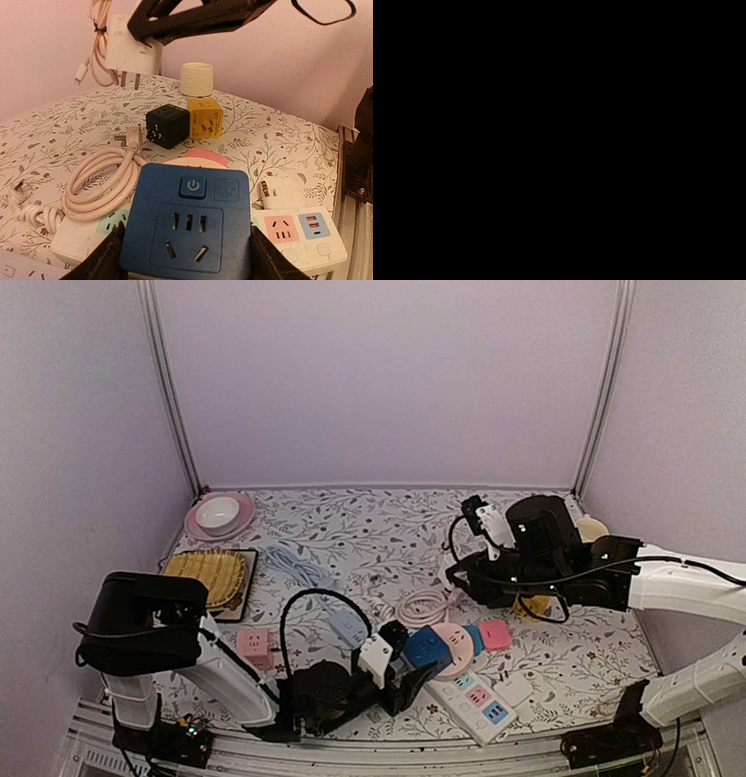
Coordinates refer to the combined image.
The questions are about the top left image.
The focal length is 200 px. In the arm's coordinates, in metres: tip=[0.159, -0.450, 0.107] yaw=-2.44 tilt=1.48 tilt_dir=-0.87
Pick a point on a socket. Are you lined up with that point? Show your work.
Socket: pixel (186, 224)
Where the gripper would land if lowered straight down: (185, 238)
Gap right in the image ≈ 0.000 m
Gap up in the image ≈ -0.001 m
Image right, in the arm's axes = (cos(yaw), sin(yaw)) = (cos(-2.44), sin(-2.44)) = (-0.764, -0.645)
Image up, in the arm's axes = (-sin(yaw), cos(yaw)) = (0.645, -0.764)
Move = gap right × image right + gap up × image up = 0.000 × (-0.764, -0.645) + (-0.001) × (0.645, -0.764) = (-0.001, 0.001) m
New position = tip + move = (0.159, -0.450) + (-0.001, 0.001) = (0.158, -0.449) m
Distance to move = √((-0.001)² + 0.001²) = 0.001 m
Lined up (within 0.02 m)? 0.001 < 0.02, so yes
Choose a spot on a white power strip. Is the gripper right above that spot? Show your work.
White power strip: pixel (297, 234)
Where the gripper would land if lowered straight down: (185, 238)
Gap right in the image ≈ 0.117 m
Gap up in the image ≈ 0.036 m
Image right, in the arm's axes = (cos(yaw), sin(yaw)) = (cos(-2.44), sin(-2.44)) = (-0.764, -0.645)
Image up, in the arm's axes = (-sin(yaw), cos(yaw)) = (0.645, -0.764)
Move = gap right × image right + gap up × image up = 0.117 × (-0.764, -0.645) + 0.036 × (0.645, -0.764) = (-0.066, -0.103) m
New position = tip + move = (0.159, -0.450) + (-0.066, -0.103) = (0.093, -0.553) m
Distance to move = √((-0.066)² + (-0.103)²) = 0.122 m
Lined up (within 0.02 m)? 0.122 ≥ 0.02, so no
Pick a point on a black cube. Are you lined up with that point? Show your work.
Black cube: pixel (167, 125)
Where the gripper would land if lowered straight down: (185, 238)
Gap right in the image ≈ -0.025 m
Gap up in the image ≈ 0.224 m
Image right, in the arm's axes = (cos(yaw), sin(yaw)) = (cos(-2.44), sin(-2.44)) = (-0.764, -0.645)
Image up, in the arm's axes = (-sin(yaw), cos(yaw)) = (0.645, -0.764)
Move = gap right × image right + gap up × image up = -0.025 × (-0.764, -0.645) + 0.224 × (0.645, -0.764) = (0.164, -0.155) m
New position = tip + move = (0.159, -0.450) + (0.164, -0.155) = (0.323, -0.605) m
Distance to move = √(0.164² + (-0.155)²) = 0.226 m
Lined up (within 0.02 m)? 0.226 ≥ 0.02, so no
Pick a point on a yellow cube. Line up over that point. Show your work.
Yellow cube: pixel (204, 116)
Where the gripper would land if lowered straight down: (185, 238)
Gap right in the image ≈ 0.035 m
Gap up in the image ≈ 0.262 m
Image right, in the arm's axes = (cos(yaw), sin(yaw)) = (cos(-2.44), sin(-2.44)) = (-0.764, -0.645)
Image up, in the arm's axes = (-sin(yaw), cos(yaw)) = (0.645, -0.764)
Move = gap right × image right + gap up × image up = 0.035 × (-0.764, -0.645) + 0.262 × (0.645, -0.764) = (0.142, -0.223) m
New position = tip + move = (0.159, -0.450) + (0.142, -0.223) = (0.301, -0.673) m
Distance to move = √(0.142² + (-0.223)²) = 0.264 m
Lined up to begin with (within 0.02 m)? 0.264 ≥ 0.02, so no
